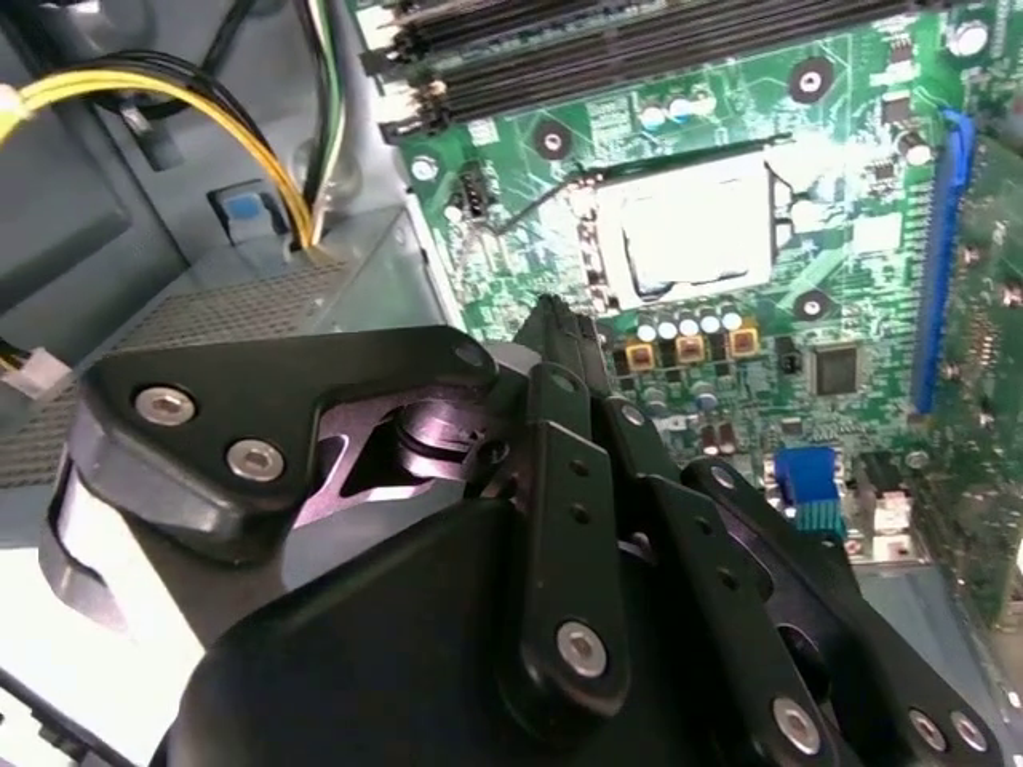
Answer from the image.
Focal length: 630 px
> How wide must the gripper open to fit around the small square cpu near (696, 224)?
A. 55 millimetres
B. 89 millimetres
A.
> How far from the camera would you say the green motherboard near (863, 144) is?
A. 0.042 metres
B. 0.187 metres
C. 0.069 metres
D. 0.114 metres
B.
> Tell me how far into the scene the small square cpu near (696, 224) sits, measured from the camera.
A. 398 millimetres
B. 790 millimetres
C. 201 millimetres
C.
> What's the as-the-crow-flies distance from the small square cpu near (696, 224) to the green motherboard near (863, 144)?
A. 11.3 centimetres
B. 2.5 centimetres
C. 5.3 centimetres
C.
